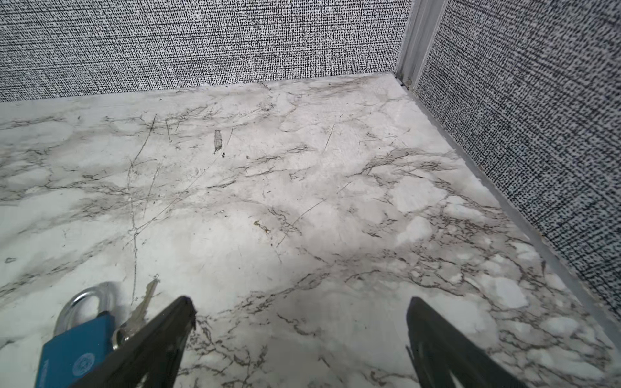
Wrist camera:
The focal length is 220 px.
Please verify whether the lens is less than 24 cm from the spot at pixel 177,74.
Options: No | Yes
No
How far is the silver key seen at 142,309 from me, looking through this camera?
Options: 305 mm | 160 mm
160 mm
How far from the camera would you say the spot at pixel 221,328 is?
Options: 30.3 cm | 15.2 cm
15.2 cm
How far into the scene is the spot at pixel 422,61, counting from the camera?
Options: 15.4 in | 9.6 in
15.4 in
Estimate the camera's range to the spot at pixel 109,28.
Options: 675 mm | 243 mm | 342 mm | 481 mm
342 mm
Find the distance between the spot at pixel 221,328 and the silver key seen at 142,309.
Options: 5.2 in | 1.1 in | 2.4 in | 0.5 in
2.4 in
